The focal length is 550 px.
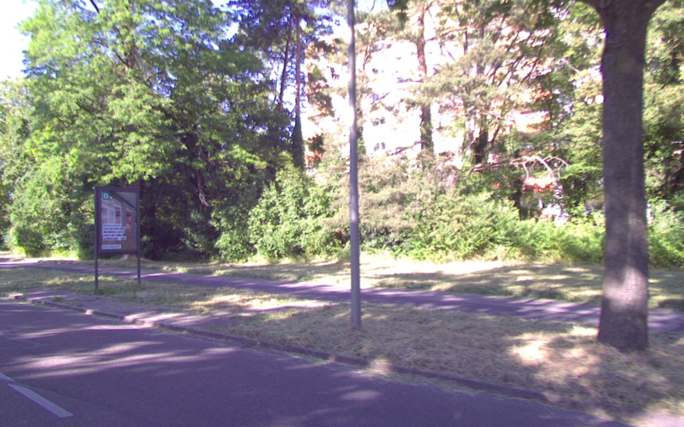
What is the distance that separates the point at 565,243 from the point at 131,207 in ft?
51.9

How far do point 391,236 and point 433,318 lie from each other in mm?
14243

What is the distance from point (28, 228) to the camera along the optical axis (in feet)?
123

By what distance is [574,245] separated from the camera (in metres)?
21.5

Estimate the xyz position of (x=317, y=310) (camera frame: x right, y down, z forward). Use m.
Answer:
(-0.52, 1.95, 11.32)

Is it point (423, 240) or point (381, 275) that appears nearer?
point (381, 275)

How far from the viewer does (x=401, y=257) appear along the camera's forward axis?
23055mm

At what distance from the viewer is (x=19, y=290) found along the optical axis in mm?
15877

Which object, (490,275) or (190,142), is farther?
(190,142)

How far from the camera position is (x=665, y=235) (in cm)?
2081

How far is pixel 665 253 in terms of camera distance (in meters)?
20.9

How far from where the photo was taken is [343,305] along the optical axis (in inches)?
444

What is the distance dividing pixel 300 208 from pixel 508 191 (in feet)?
30.6

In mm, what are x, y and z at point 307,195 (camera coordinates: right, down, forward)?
(-1729, -843, 26679)

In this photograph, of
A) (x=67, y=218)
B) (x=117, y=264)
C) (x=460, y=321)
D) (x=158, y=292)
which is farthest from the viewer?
(x=67, y=218)

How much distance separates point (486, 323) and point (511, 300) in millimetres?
4047

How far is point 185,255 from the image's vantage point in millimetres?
29212

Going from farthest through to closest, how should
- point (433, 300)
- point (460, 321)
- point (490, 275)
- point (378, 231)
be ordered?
1. point (378, 231)
2. point (490, 275)
3. point (433, 300)
4. point (460, 321)

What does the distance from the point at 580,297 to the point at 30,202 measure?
3217cm

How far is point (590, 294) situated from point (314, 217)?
15565 millimetres

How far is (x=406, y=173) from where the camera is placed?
2498 centimetres

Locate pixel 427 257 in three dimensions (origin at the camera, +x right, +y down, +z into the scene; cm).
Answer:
(321, 165, 2150)
